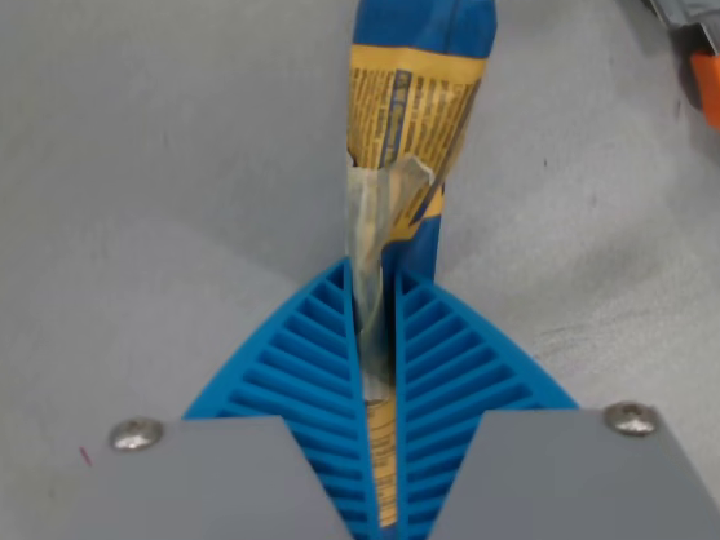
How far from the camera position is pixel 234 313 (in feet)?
0.703

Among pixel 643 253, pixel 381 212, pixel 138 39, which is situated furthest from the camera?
pixel 643 253

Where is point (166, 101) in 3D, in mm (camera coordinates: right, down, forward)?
(-47, -41, 193)

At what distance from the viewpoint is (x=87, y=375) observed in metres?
0.221

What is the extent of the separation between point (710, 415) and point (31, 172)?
7.78 inches

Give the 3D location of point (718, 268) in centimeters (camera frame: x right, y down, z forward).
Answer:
(9.6, -0.1, 20.9)

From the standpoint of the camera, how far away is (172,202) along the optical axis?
20.3 cm

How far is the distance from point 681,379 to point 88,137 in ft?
0.568

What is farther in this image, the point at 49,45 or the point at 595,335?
the point at 595,335

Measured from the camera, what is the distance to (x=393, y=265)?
0.538 ft

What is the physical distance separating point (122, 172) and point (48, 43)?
3.4 cm

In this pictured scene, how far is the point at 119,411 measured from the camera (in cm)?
22.6

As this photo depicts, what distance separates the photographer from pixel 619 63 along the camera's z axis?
0.190 metres

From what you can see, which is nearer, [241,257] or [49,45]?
[49,45]

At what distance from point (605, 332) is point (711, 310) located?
0.029 metres

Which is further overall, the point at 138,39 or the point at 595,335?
the point at 595,335

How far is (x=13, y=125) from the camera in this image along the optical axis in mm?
195

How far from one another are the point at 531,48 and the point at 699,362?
0.101m

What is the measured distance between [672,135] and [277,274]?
4.22 inches

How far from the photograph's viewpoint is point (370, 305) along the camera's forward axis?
0.531 ft

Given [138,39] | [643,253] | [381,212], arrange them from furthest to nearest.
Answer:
1. [643,253]
2. [138,39]
3. [381,212]

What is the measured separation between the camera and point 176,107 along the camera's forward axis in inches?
7.62

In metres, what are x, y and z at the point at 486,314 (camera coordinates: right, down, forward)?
(0.035, 0.012, 0.215)
